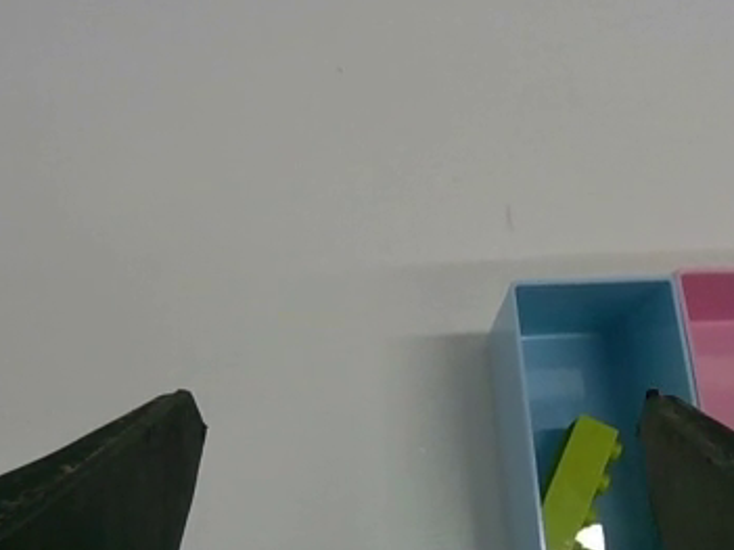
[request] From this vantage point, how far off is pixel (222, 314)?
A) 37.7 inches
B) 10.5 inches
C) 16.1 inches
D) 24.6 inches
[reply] C
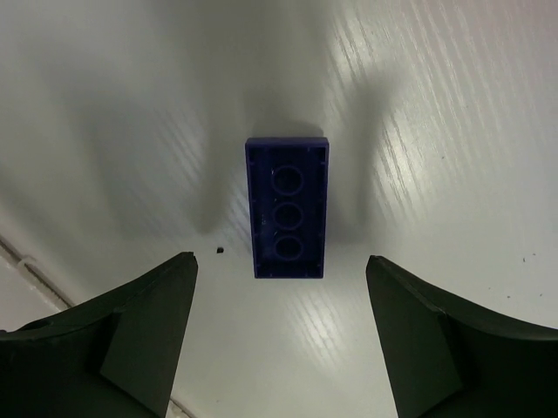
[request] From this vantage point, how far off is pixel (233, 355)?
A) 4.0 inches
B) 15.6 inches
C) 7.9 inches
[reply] C
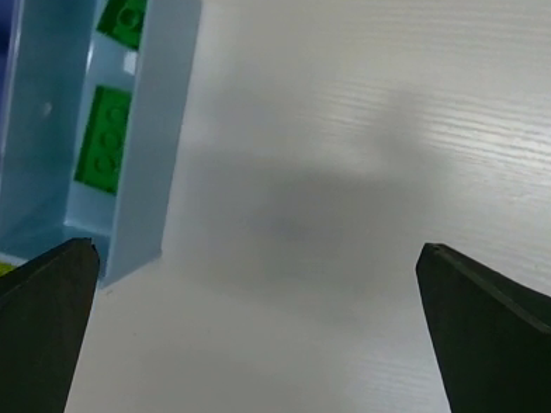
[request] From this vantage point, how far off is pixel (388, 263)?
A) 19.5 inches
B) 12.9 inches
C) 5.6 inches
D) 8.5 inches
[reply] B
